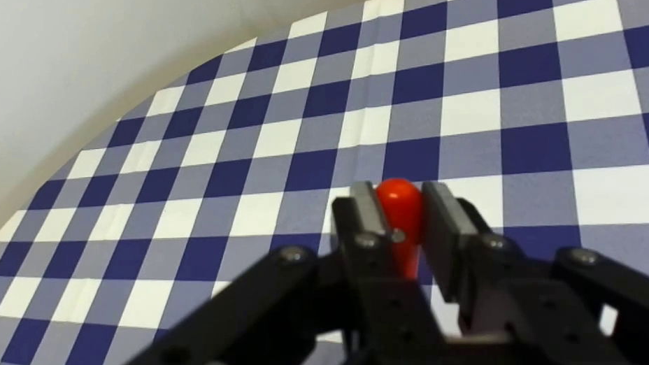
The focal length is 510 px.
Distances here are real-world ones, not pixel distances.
As the crow flies, the point at (496, 156) to the point at (396, 135) is 82 millimetres.
From the camera, the point at (412, 261) is more distant than the point at (359, 285) by 64 millimetres.
Checking the point at (233, 322) against the point at (396, 135), the farther from the camera turns out to be the point at (396, 135).
